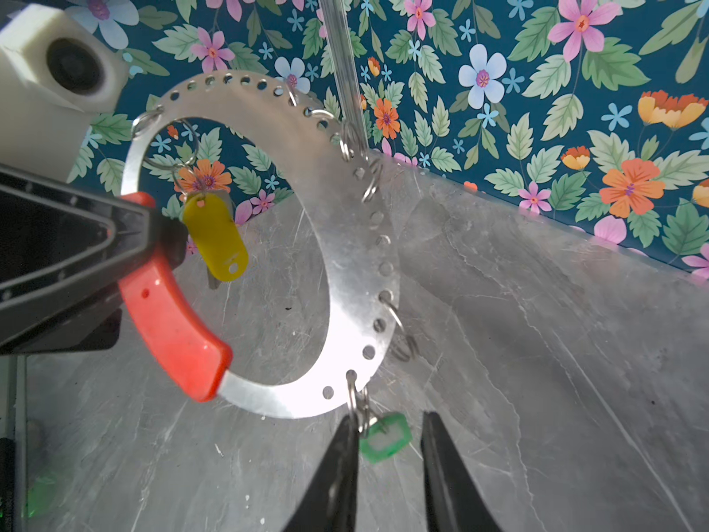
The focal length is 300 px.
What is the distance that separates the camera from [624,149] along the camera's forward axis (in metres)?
0.356

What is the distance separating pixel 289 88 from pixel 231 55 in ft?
1.934

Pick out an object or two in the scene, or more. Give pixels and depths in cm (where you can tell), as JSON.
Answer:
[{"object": "keyring", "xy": [358, 258]}, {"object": "red sleeve", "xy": [174, 322], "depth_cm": 10.4}, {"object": "yellow key", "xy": [218, 240], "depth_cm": 14.8}, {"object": "green key", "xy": [383, 438]}]

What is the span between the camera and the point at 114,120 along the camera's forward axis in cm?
52.7

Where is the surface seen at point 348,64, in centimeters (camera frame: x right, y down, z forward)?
(-0.9, -43.6, 67.9)

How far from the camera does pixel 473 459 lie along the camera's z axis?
0.284 m

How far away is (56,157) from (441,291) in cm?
38.2

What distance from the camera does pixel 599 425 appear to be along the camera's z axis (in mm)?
273

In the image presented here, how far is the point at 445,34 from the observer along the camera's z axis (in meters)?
0.472

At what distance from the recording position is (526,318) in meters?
0.362

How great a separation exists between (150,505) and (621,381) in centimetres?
50.1

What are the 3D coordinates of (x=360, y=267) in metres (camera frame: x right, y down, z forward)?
(0.003, 0.000, 0.093)

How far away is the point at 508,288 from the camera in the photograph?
0.397 meters

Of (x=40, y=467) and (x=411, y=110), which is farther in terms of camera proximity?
(x=411, y=110)

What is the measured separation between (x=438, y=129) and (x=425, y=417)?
60.0 centimetres

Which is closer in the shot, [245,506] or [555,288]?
[245,506]

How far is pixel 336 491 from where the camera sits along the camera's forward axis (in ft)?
0.218

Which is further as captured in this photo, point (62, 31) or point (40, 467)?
point (40, 467)
